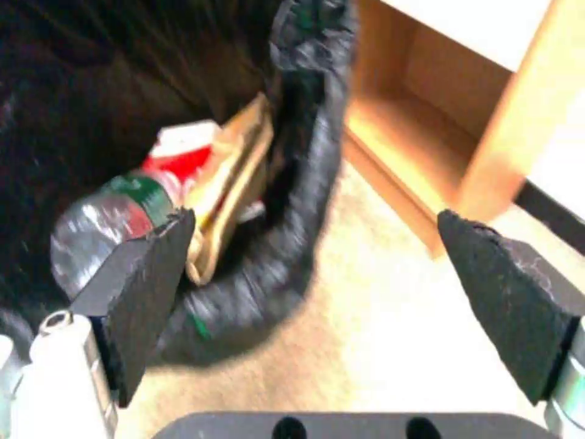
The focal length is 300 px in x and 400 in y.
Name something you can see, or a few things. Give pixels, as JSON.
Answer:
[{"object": "red packet", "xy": [177, 155]}, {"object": "bottle", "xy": [106, 226]}]

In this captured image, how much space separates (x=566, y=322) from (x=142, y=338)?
0.110 metres

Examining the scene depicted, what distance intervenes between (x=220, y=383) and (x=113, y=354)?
362mm

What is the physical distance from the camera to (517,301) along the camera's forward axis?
0.270 feet

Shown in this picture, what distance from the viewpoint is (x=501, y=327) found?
0.290ft

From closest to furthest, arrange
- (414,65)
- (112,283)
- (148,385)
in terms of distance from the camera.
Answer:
(112,283), (148,385), (414,65)

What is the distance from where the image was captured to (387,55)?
65.2 cm

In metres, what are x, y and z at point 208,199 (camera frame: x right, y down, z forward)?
(-0.052, -0.010, 0.179)

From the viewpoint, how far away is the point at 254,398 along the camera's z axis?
0.391 m

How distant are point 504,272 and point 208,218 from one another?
0.145 m

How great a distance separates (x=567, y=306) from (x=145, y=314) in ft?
0.365

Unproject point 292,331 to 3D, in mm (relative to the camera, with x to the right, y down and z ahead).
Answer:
(-1, 127, 451)

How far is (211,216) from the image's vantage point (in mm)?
178

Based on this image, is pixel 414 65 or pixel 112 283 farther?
pixel 414 65

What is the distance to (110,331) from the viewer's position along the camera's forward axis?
0.071 metres

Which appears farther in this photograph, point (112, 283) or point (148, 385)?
point (148, 385)

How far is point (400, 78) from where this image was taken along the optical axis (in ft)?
2.284

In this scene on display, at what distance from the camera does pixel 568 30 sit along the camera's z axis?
0.358 metres
